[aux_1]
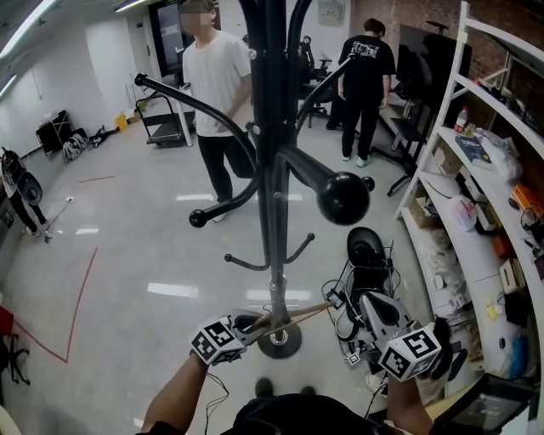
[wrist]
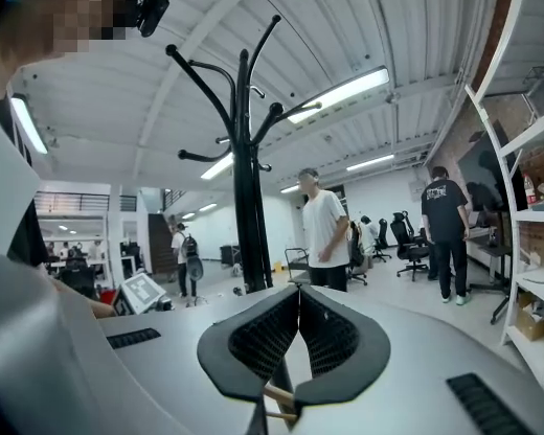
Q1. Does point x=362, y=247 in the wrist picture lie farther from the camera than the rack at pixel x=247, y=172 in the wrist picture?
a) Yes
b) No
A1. a)

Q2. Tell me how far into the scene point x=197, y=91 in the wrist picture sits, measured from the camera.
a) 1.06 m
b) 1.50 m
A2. b)

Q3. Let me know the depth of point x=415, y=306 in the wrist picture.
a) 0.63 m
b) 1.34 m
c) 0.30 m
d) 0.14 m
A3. b)

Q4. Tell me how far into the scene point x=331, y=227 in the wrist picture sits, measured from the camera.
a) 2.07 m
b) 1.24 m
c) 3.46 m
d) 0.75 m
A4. b)

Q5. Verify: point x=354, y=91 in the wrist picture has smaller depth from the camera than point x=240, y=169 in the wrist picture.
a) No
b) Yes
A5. a)

